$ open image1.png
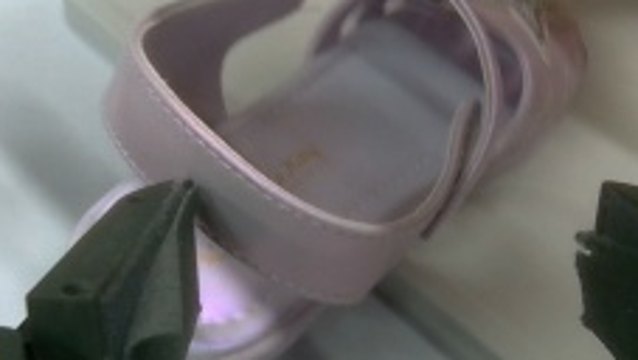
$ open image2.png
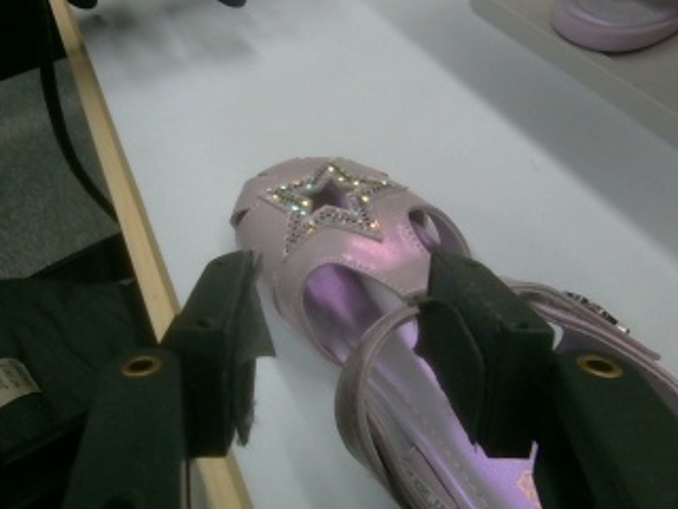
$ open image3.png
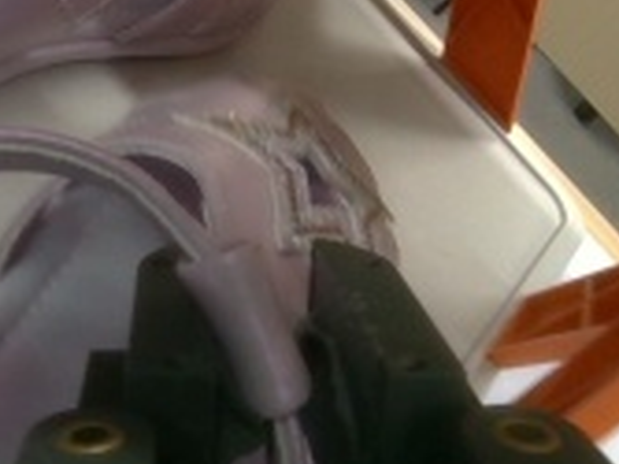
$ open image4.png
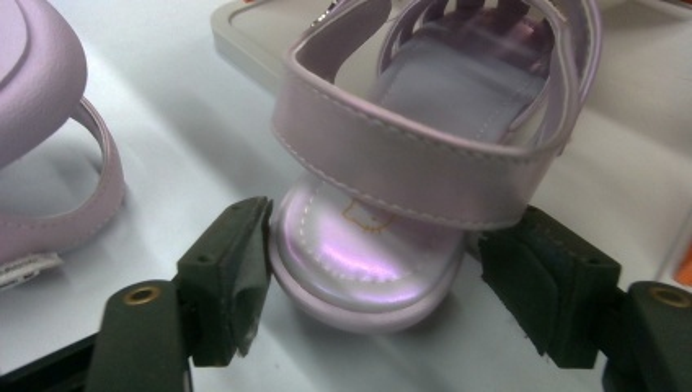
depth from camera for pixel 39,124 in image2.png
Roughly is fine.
128 cm.
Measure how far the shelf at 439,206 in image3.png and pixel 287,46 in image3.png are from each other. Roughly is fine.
7 cm.
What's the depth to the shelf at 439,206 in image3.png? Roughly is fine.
27 cm.
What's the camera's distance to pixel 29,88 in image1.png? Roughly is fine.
20 cm.
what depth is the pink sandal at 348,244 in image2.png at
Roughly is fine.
15 cm.
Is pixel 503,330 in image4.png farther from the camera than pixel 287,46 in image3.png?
No.
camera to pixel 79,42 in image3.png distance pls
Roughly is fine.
19 cm.
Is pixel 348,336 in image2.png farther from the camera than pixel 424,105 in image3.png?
No.
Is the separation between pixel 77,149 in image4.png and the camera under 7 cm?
No.
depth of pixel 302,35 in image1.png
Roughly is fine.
22 cm.
